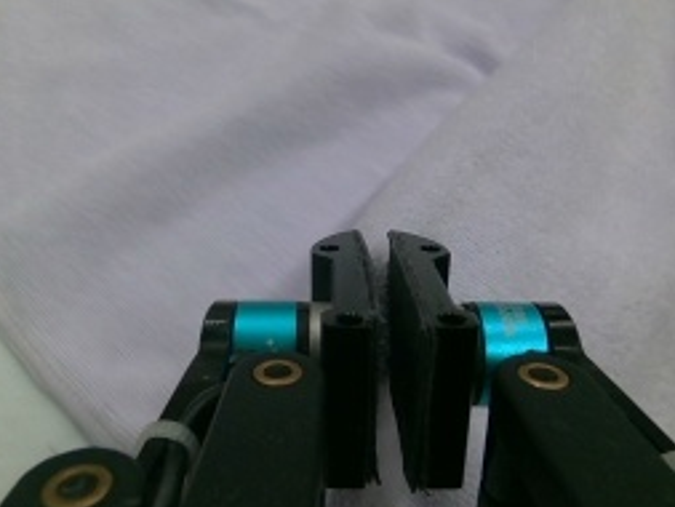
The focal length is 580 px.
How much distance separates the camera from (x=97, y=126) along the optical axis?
20.6 centimetres

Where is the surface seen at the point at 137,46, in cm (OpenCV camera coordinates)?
(-8.2, -8.4, 23.2)

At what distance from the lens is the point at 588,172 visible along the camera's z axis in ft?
0.729

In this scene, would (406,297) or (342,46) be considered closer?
(406,297)

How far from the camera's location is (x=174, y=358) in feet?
0.536

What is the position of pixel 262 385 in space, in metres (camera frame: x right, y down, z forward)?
(-0.010, 0.017, 0.073)

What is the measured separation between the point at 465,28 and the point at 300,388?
244 millimetres

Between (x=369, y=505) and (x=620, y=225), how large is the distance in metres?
0.137

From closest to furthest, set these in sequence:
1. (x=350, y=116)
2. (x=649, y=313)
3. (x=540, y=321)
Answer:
(x=540, y=321)
(x=649, y=313)
(x=350, y=116)

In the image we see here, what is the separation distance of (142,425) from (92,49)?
0.156 m

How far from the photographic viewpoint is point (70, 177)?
0.630ft

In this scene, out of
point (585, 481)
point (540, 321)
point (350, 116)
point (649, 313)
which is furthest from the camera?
point (350, 116)

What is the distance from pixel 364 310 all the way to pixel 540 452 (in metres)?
0.035

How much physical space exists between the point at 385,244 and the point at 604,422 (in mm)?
125

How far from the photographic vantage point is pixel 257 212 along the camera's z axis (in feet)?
0.642

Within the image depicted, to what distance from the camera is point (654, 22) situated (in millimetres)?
284

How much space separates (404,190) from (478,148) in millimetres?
38

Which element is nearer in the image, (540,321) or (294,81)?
(540,321)

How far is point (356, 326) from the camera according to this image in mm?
86

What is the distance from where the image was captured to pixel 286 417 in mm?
67

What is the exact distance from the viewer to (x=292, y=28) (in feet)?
0.830

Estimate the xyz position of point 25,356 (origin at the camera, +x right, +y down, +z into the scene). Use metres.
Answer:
(-0.087, 0.029, 0.157)

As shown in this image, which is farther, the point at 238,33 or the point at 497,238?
the point at 238,33
